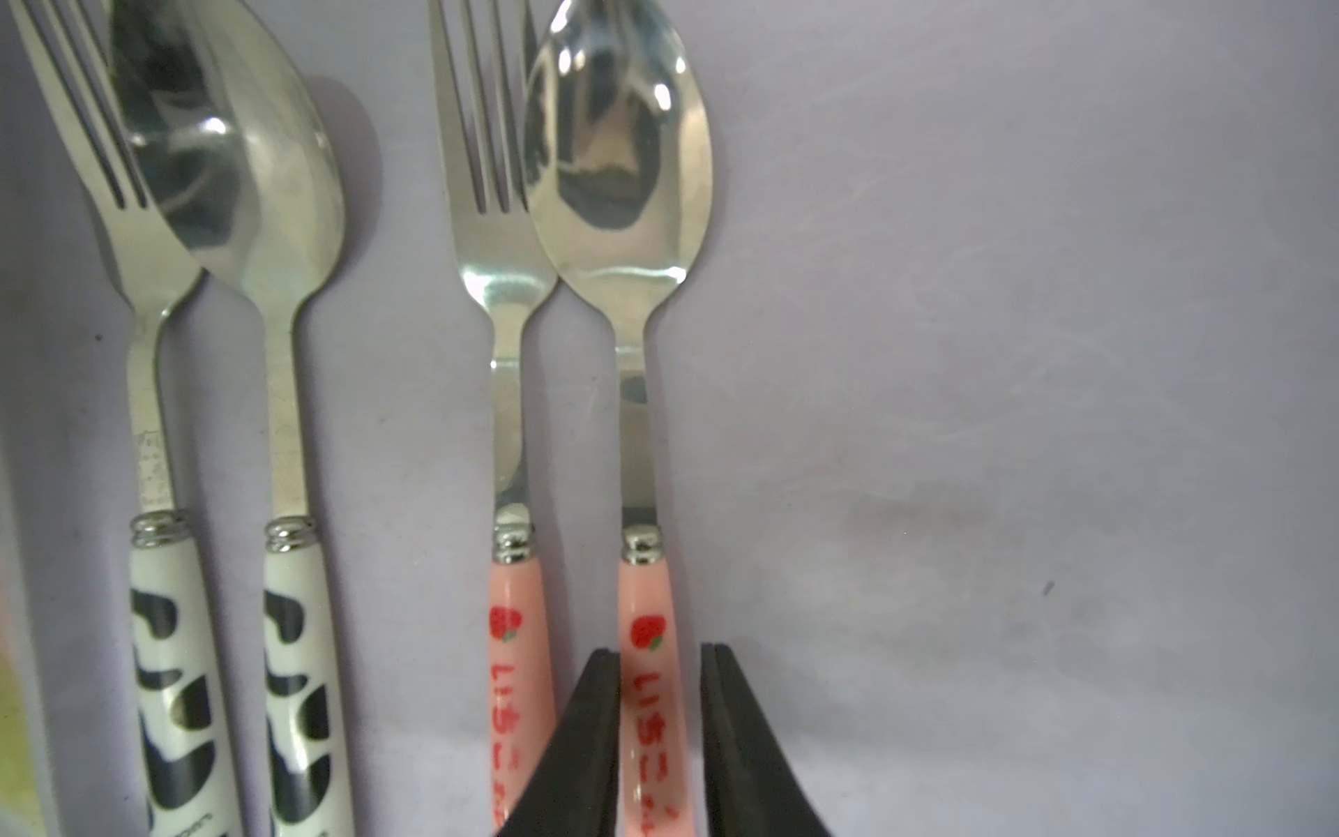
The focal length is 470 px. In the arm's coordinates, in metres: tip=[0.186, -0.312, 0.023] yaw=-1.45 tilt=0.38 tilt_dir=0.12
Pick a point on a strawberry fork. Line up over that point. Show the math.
Strawberry fork: at (507, 291)
Where the gripper would land: (663, 670)
Gap right in the picture ~ -0.031 m
Gap up in the picture ~ 0.073 m
Picture right, in the arm's axes = (cos(yaw), sin(yaw)) = (cos(-1.45), sin(-1.45)) = (0.121, -0.993)
Picture up, in the arm's axes = (-sin(yaw), cos(yaw)) = (0.993, 0.121)
Move = gap right * picture right + gap up * picture up = -0.031 * (0.121, -0.993) + 0.073 * (0.993, 0.121) = (0.069, 0.040) m
New position = tip + move = (0.186, -0.312) + (0.069, 0.040) = (0.255, -0.272) m
Length of the move = sqrt(0.069**2 + 0.040**2) = 0.080 m
Lined up before the move (within 0.02 m)? 0.080 >= 0.02, so no
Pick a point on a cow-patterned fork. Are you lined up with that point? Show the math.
Cow-patterned fork: at (144, 406)
Where the gripper would land: (663, 670)
Gap right in the picture ~ -0.110 m
Gap up in the picture ~ 0.052 m
Picture right, in the arm's axes = (cos(yaw), sin(yaw)) = (cos(-1.45), sin(-1.45)) = (0.121, -0.993)
Picture up, in the arm's axes = (-sin(yaw), cos(yaw)) = (0.993, 0.121)
Move = gap right * picture right + gap up * picture up = -0.110 * (0.121, -0.993) + 0.052 * (0.993, 0.121) = (0.038, 0.116) m
New position = tip + move = (0.186, -0.312) + (0.038, 0.116) = (0.224, -0.196) m
Length of the move = sqrt(0.038**2 + 0.116**2) = 0.122 m
Lined up (within 0.02 m)? 0.122 >= 0.02, so no
